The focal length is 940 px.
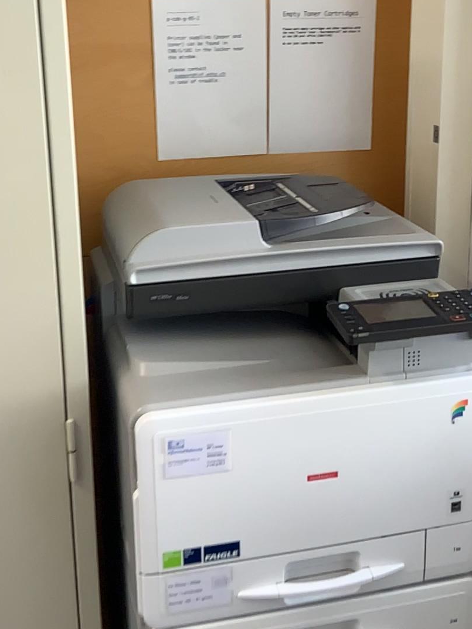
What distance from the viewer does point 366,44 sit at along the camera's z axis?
1735 millimetres

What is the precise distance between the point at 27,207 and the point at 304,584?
63 cm

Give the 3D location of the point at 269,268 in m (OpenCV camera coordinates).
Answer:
(0.05, -0.07, 1.33)

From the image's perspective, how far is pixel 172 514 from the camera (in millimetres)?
1229

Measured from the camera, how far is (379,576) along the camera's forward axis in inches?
52.5

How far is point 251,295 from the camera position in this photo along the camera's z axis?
1397mm

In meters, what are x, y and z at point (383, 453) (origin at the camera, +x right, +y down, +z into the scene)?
(0.20, 0.18, 1.28)

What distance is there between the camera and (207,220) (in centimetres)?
138

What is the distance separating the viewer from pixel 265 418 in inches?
47.9

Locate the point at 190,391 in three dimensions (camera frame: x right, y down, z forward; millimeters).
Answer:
(-60, 99, 1241)

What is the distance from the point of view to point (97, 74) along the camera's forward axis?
5.33ft

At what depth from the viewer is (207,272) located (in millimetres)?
1305

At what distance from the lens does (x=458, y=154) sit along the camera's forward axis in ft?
5.19

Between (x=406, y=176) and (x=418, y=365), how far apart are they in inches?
22.4

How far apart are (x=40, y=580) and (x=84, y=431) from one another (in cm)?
21
